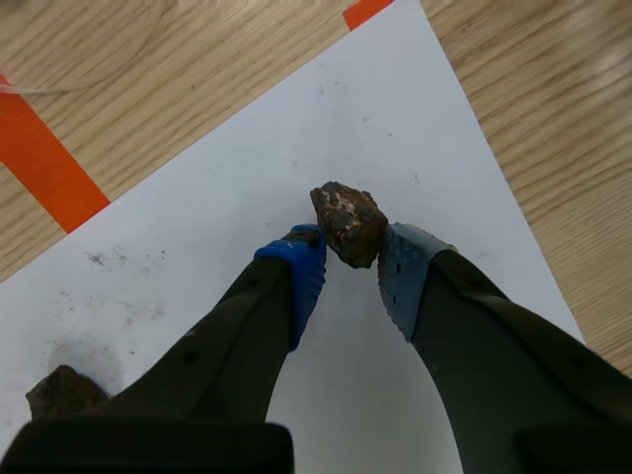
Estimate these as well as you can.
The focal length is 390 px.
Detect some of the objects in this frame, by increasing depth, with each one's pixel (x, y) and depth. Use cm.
1. orange tape strip: [29, 149], 12.5 cm
2. white paper sheet: [383, 112], 12.6 cm

